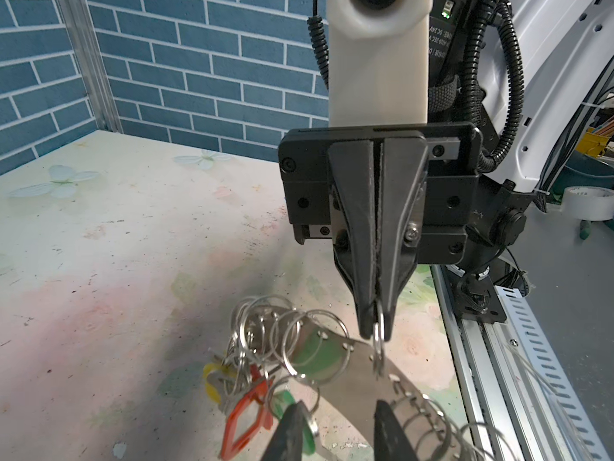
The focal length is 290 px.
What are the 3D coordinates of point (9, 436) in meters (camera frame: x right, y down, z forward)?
(-0.236, 0.153, 0.250)

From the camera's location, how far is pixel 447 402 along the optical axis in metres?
0.287

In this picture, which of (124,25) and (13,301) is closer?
(13,301)

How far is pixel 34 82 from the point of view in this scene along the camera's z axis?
594 mm

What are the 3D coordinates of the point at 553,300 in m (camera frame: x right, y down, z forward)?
(0.379, 0.100, 0.410)

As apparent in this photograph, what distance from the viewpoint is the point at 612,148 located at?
36.62 inches

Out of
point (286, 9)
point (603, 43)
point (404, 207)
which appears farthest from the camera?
point (286, 9)

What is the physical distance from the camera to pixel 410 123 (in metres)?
0.135

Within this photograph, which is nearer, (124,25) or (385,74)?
(385,74)

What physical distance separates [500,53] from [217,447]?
1.157 feet

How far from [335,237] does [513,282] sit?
0.440m

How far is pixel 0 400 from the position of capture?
27.1 cm

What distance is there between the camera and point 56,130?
0.647 metres

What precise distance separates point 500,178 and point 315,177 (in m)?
0.263

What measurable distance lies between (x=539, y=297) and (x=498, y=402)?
0.687 feet

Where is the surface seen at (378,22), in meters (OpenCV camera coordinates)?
(0.023, -0.060, 0.092)

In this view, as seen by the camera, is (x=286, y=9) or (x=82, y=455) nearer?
(x=82, y=455)

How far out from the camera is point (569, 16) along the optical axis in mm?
209

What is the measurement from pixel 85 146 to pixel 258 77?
0.365m

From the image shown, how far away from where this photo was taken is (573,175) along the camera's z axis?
24.45 inches

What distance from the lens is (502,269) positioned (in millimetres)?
439

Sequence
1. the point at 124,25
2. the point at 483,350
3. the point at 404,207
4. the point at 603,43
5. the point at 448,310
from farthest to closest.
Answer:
the point at 124,25
the point at 448,310
the point at 483,350
the point at 603,43
the point at 404,207

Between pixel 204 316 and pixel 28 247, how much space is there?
25.9 centimetres
